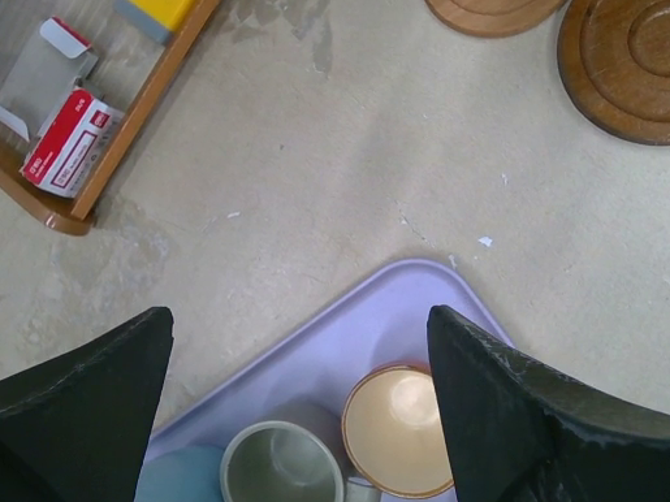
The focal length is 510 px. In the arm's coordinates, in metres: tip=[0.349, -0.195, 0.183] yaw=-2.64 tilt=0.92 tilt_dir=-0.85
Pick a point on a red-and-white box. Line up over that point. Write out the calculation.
Red-and-white box: at (76, 134)
Where the gripper would land: (384, 290)
Gap right in the picture ≈ -0.186 m
Gap up in the picture ≈ 0.096 m
Picture right, in the arm's axes = (cos(yaw), sin(yaw)) = (cos(-2.64), sin(-2.64)) = (-0.877, -0.481)
Picture up, in the arm's axes = (-sin(yaw), cos(yaw)) = (0.481, -0.877)
Move = gap right × picture right + gap up × picture up = -0.186 × (-0.877, -0.481) + 0.096 × (0.481, -0.877) = (0.209, 0.005) m
New position = tip + move = (0.349, -0.195) + (0.209, 0.005) = (0.558, -0.190) m
Length of the move = √(0.209² + 0.005²) = 0.209 m
Lined up before the move (within 0.02 m)? 0.209 ≥ 0.02, so no
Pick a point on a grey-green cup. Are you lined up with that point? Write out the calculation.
Grey-green cup: at (289, 485)
Where the gripper would land: (384, 290)
Gap right in the picture ≈ -0.056 m
Gap up in the picture ≈ -0.117 m
Picture right, in the arm's axes = (cos(yaw), sin(yaw)) = (cos(-2.64), sin(-2.64)) = (-0.877, -0.481)
Picture up, in the arm's axes = (-sin(yaw), cos(yaw)) = (0.481, -0.877)
Move = gap right × picture right + gap up × picture up = -0.056 × (-0.877, -0.481) + (-0.117) × (0.481, -0.877) = (-0.007, 0.130) m
New position = tip + move = (0.349, -0.195) + (-0.007, 0.130) = (0.342, -0.065) m
Length of the move = √((-0.007)² + 0.130²) = 0.130 m
Lined up (within 0.02 m)? 0.130 ≥ 0.02, so no
